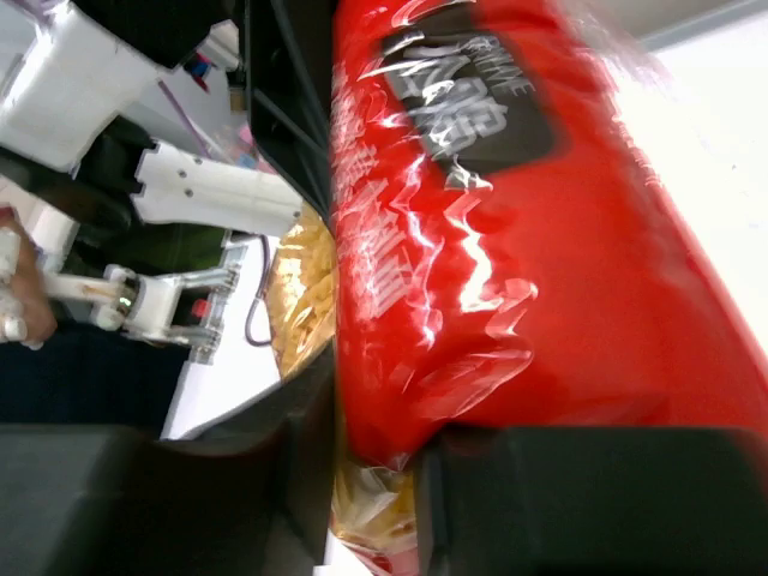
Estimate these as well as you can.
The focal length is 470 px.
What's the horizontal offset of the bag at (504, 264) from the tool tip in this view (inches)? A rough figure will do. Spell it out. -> One inch right
